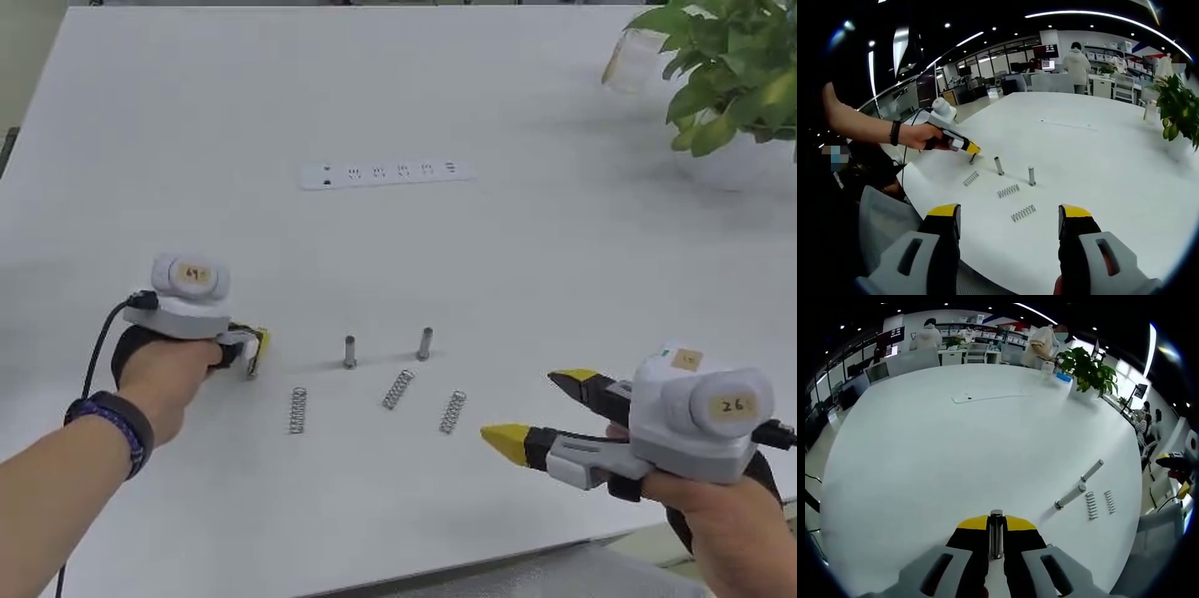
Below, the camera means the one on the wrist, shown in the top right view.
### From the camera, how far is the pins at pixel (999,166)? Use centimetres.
It's roughly 33.7 centimetres from the lens.

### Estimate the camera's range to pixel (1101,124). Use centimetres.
I'd say 46.7 centimetres.

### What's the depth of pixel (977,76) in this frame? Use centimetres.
The camera is 523.7 centimetres from pixel (977,76).

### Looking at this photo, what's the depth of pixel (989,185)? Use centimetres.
About 33.0 centimetres.

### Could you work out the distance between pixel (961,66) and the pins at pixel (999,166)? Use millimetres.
Roughly 6799 millimetres in a straight line.

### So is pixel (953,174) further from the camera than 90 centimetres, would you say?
No.

